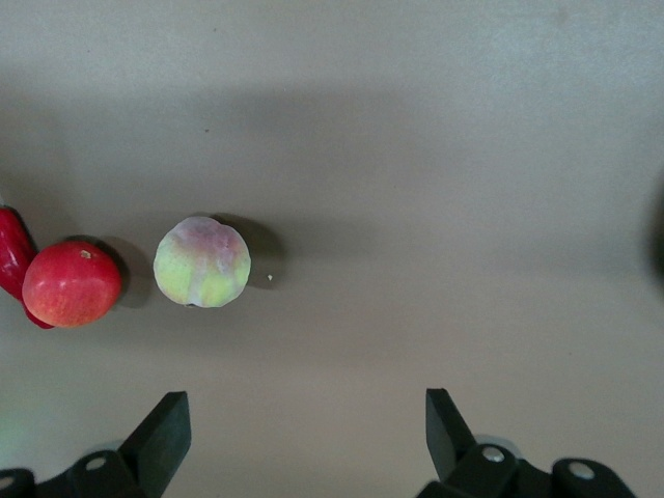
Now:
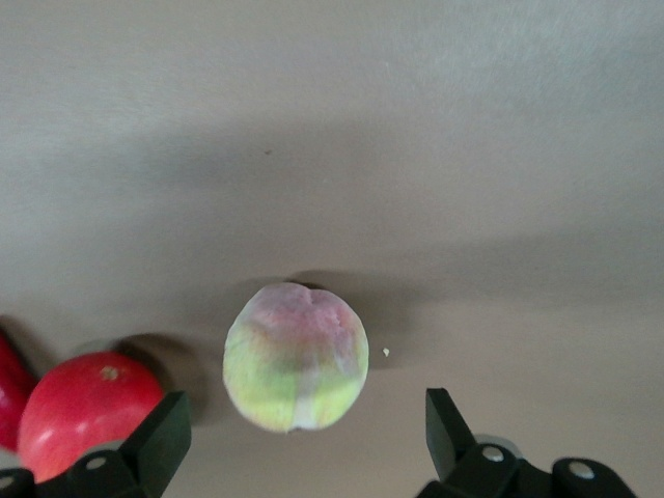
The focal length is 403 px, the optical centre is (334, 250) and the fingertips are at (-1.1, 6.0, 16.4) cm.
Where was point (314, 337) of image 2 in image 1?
[207, 249]
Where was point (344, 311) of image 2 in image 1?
[234, 240]
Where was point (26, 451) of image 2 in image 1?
[27, 292]
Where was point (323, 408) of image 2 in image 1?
[207, 293]
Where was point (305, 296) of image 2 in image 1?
[213, 226]
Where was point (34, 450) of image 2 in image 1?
[32, 292]
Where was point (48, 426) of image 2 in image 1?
[41, 279]
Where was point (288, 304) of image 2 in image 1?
[199, 228]
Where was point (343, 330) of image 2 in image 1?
[228, 250]
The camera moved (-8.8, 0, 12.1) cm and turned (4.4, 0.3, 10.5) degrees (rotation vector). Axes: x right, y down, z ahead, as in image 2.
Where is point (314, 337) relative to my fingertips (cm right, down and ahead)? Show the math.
In image 1: (207, 249)
Lens distortion: small
Without the rotation = (207, 249) rotated by (-4.4, -0.3, -10.5) degrees = (209, 303)
Disparity in x = 209 - 314 = -105 px
Pixels from centre = 209 - 334 = -125 px
Depth = (focal length * move right - pixels from centre * move ahead) / disparity = (403 * (-8.8) - (-125) * 12.1) / (-105) = (-3546.4 - (-1512.5)) / (-105) = -2033.9 / (-105) = 19.4 cm
Right of the camera = (x - centre x) * depth / focal length = (314 - 334) * 19.4 / 403 = -1.0 cm
Down from the camera = (y - centre y) * depth / focal length = (337 - 250) * 19.4 / 403 = 4.2 cm
Offset = (right, down, depth) - fingertips = (-1.0, 4.2, 19.4) - (-1.1, 6.0, 16.4) = (0.1, -1.8, 3.0) cm
Is that point where the fingertips would close? no
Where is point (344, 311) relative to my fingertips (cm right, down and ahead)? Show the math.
In image 1: (234, 240)
Lens distortion: small
Without the rotation = (234, 240) rotated by (-4.4, -0.3, -10.5) degrees = (234, 289)
Disparity in x = 234 - 344 = -110 px
Pixels from centre = 234 - 334 = -100 px
Depth = (focal length * move right - pixels from centre * move ahead) / disparity = (403 * (-8.8) - (-100) * 12.1) / (-110) = (-3546.4 - (-1210)) / (-110) = -2336.4 / (-110) = 21.2 cm
Right of the camera = (x - centre x) * depth / focal length = (344 - 334) * 21.2 / 403 = 0.5 cm
Down from the camera = (y - centre y) * depth / focal length = (311 - 250) * 21.2 / 403 = 3.2 cm
Offset = (right, down, depth) - fingertips = (0.5, 3.2, 21.2) - (-1.1, 6.0, 16.4) = (1.6, -2.8, 4.8) cm
Is that point where the fingertips would close? no
